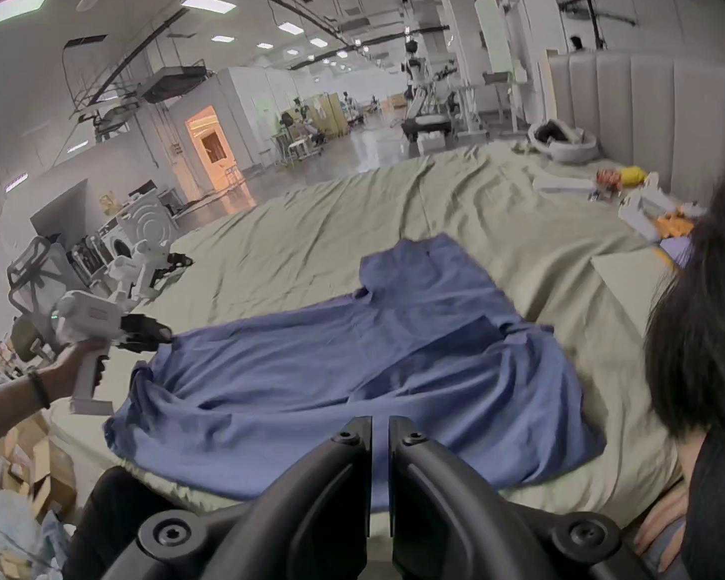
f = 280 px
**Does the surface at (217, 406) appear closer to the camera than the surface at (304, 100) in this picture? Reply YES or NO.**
YES

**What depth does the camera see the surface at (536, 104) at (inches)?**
~104.2 inches

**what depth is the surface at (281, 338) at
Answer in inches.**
~15.6 inches

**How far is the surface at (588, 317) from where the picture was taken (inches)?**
~10.3 inches

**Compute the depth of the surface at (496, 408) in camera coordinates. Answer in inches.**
~8.2 inches

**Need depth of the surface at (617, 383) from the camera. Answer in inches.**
~7.6 inches

